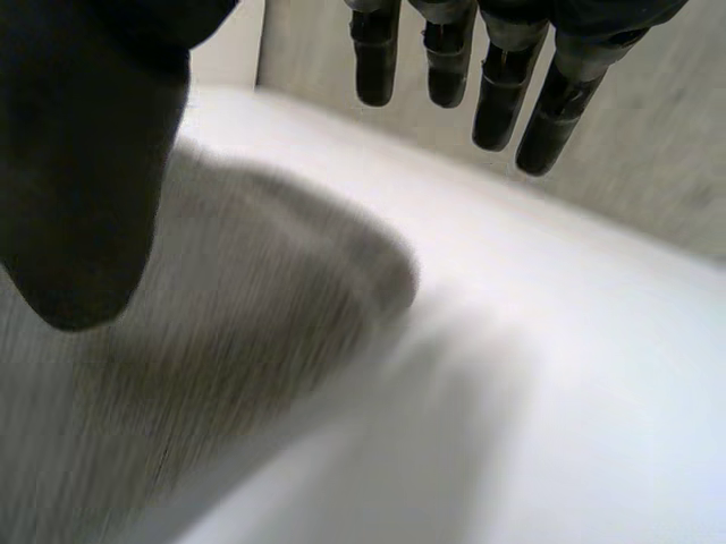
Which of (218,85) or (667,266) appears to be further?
(218,85)

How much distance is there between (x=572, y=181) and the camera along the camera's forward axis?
62.2 cm

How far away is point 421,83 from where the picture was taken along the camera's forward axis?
0.71 metres

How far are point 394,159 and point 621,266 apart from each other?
336 mm

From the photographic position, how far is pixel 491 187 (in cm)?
64.0

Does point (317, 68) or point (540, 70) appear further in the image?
point (317, 68)

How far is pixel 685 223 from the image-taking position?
556mm

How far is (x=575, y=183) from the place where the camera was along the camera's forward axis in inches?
24.37

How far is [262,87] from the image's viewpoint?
35.38 inches

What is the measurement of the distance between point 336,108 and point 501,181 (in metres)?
0.34

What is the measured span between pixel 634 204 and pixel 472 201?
215mm

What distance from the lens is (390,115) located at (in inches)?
29.94

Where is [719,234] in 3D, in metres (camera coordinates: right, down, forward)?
(0.439, -0.042, 0.539)

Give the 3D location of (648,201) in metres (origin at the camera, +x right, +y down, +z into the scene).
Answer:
(0.374, -0.087, 0.574)

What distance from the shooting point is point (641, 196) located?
57.7cm

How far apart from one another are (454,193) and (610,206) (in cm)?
21.5
